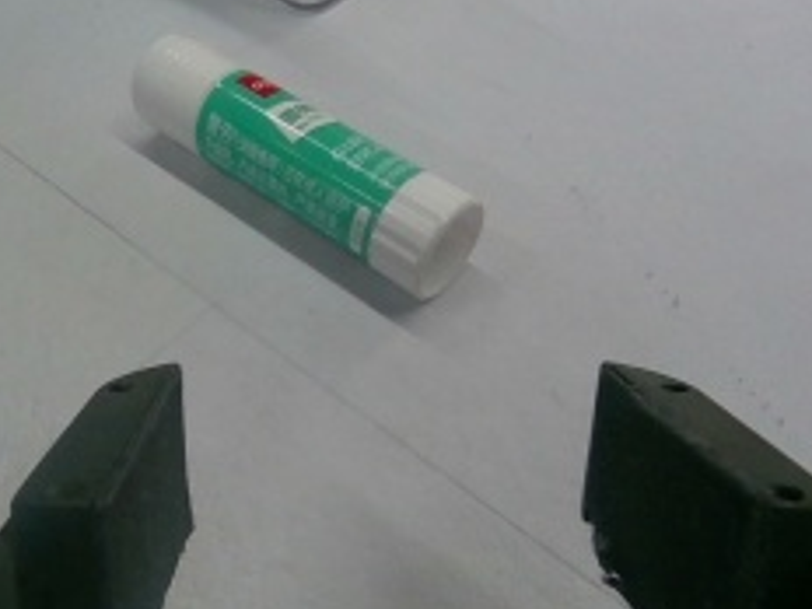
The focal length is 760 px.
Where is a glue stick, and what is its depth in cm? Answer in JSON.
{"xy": [306, 155], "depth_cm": 17.4}
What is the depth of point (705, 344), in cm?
17.2
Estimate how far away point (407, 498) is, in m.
0.154
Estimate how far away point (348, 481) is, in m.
0.157
